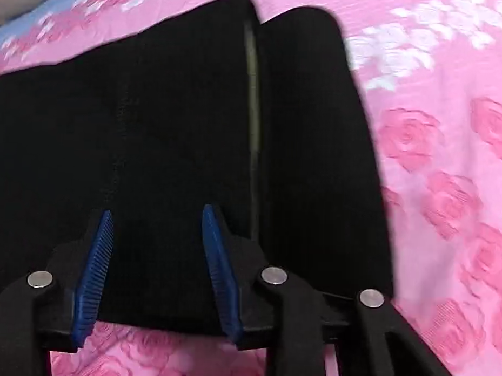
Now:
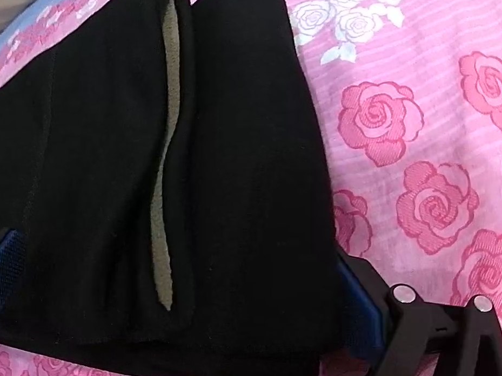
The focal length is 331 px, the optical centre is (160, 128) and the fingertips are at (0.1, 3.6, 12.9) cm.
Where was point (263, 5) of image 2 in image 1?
[328, 37]
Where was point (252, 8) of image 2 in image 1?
[318, 39]
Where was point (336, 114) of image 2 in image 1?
[378, 129]
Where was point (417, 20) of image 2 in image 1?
[444, 66]
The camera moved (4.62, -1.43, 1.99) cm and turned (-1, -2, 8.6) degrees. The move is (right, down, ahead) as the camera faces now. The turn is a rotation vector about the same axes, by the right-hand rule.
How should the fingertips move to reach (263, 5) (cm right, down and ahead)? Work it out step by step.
In image 1: (328, 37)
Lens distortion: too large to triangulate
Depth by eye ≈ 15.5 cm
Right of the camera ≈ 5.3 cm
Down from the camera ≈ -6.3 cm
From the fingertips = (right, down, depth) − fingertips = (5.3, -6.3, 15.5) − (0.1, 3.6, 12.9) = (5.2, -9.9, 2.6) cm
If I closed now, would that point be between the fingertips? no
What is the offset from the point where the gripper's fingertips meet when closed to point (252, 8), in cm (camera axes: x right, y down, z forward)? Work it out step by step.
In image 1: (318, 39)
Lens distortion: too large to triangulate
Depth by eye ≈ 15.4 cm
Right of the camera ≈ 4.6 cm
Down from the camera ≈ -6.0 cm
From the fingertips = (right, down, depth) − fingertips = (4.6, -6.0, 15.4) − (0.1, 3.6, 12.9) = (4.5, -9.6, 2.5) cm
If I closed now, would that point be between the fingertips? no
